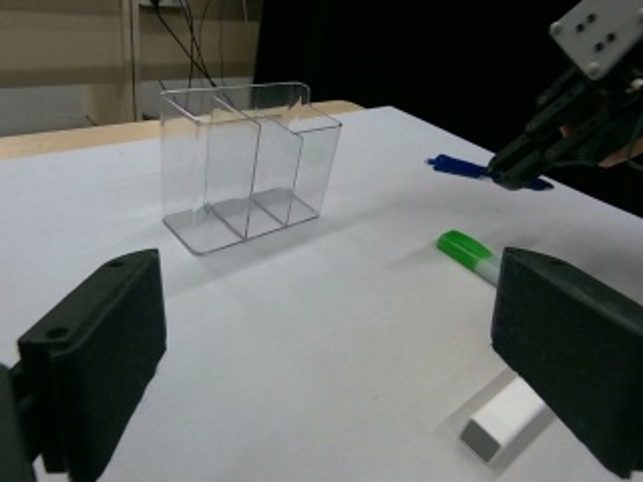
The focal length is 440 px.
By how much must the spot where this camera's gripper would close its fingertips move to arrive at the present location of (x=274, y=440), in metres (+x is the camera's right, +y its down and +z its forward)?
(-0.026, 0.089, 0.095)

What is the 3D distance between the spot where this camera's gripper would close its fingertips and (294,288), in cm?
19.3

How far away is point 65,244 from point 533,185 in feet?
1.289

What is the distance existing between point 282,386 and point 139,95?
1682 mm

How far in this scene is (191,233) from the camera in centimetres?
30.5

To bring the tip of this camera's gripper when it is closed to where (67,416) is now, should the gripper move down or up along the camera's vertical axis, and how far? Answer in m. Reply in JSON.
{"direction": "down", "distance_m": 0.018}

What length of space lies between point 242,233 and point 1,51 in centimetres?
145.7

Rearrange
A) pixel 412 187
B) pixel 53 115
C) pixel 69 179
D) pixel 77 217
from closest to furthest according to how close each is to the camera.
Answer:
pixel 77 217 < pixel 69 179 < pixel 412 187 < pixel 53 115

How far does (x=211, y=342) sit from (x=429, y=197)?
0.976 feet

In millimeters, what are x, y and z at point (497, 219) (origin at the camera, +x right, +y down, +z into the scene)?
(178, -22, 454)

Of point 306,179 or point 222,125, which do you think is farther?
point 306,179

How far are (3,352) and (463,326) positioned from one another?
0.911ft

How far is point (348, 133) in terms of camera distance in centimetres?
58.1

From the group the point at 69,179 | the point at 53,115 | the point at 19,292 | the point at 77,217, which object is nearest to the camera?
the point at 19,292

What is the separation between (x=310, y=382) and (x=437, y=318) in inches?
4.41

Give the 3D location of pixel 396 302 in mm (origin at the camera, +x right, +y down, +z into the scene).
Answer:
(53, 44, 315)

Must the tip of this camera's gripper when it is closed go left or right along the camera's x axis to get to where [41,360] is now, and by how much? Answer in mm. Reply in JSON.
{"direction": "left", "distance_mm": 43}

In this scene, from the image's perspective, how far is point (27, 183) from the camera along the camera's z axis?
0.341 metres

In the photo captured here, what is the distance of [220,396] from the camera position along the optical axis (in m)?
0.222

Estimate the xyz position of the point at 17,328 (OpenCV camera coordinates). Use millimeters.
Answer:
(-167, 48, 227)

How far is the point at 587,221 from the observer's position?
0.490 m

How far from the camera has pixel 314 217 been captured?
38.7 cm

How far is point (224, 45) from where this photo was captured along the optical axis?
1766 millimetres

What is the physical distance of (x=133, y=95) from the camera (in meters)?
1.622

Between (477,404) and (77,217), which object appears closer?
(477,404)

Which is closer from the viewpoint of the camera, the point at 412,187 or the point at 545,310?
the point at 545,310

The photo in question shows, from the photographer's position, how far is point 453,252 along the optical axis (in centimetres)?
37.2
